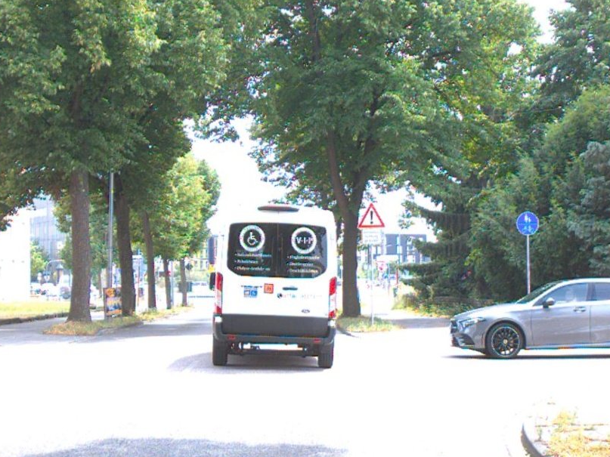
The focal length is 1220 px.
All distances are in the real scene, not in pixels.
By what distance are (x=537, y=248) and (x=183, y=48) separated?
11684 mm

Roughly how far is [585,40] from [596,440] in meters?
36.6

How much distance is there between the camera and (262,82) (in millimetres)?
45567

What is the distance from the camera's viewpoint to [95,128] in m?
35.7

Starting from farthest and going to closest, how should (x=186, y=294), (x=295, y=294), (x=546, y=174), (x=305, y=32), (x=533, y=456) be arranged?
(x=186, y=294) → (x=305, y=32) → (x=546, y=174) → (x=295, y=294) → (x=533, y=456)

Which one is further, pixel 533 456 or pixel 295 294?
pixel 295 294

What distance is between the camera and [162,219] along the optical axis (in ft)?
192

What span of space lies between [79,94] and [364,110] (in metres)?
10.4

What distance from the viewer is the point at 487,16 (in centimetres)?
4182

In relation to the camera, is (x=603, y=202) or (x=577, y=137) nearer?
(x=603, y=202)

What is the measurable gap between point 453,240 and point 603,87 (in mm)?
29334

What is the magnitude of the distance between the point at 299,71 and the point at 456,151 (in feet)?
20.0

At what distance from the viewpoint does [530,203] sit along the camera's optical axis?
36.9 m

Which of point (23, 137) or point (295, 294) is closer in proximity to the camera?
point (295, 294)

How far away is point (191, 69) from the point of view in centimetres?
3408

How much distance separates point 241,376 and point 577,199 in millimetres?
20700

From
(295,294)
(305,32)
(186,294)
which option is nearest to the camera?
(295,294)

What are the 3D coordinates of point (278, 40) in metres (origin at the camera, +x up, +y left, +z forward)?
(6.88, 1.01, 47.03)

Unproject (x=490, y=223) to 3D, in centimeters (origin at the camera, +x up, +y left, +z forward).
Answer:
(13, -560, 3700)

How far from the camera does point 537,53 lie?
4398 cm

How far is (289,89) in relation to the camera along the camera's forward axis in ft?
157

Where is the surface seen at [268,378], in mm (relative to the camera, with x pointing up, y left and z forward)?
(-2069, 520, 17606)

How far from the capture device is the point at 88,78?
1439 inches
